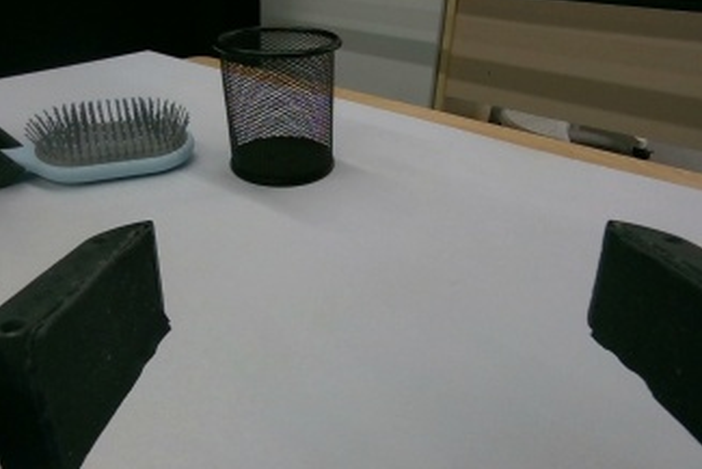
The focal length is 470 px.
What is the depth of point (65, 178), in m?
0.335
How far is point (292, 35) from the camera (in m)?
0.365
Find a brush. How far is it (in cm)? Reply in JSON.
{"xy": [119, 139], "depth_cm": 35.5}
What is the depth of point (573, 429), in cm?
18.1
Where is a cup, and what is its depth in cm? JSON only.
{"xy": [275, 59], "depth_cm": 29.7}
